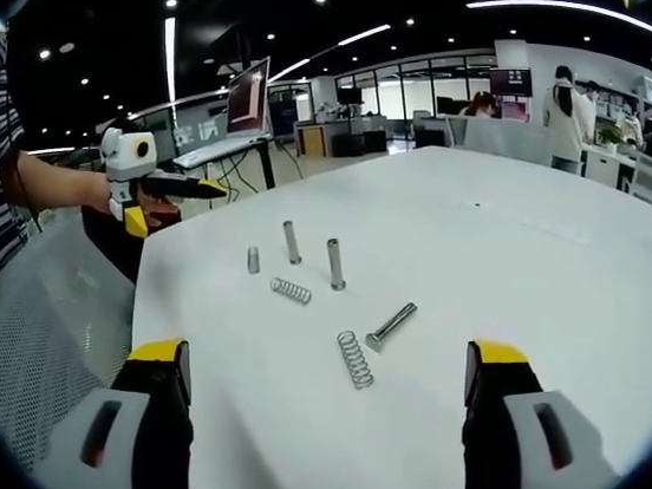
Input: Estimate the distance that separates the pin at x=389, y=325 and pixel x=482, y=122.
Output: 1187mm
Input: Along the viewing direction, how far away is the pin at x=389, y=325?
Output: 216mm
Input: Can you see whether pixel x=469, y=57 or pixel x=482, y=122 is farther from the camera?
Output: pixel x=469, y=57
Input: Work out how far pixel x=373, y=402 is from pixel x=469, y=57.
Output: 5956mm
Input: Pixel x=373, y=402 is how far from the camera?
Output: 155mm
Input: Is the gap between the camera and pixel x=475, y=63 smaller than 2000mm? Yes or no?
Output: no
